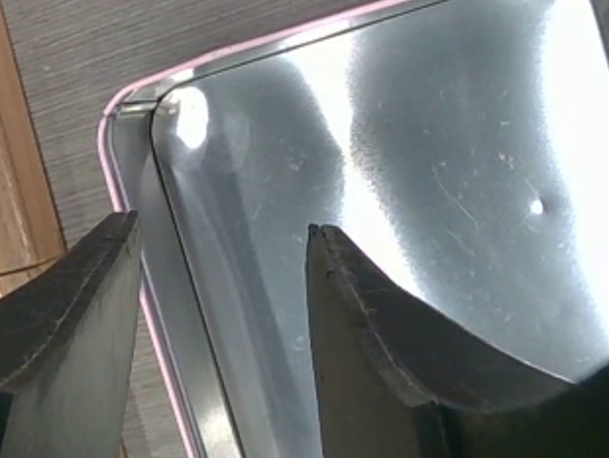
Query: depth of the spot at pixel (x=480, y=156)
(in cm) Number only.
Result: 28.3
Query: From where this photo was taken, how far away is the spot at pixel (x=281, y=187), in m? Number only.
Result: 0.296
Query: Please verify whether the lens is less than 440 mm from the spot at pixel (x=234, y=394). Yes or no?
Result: yes
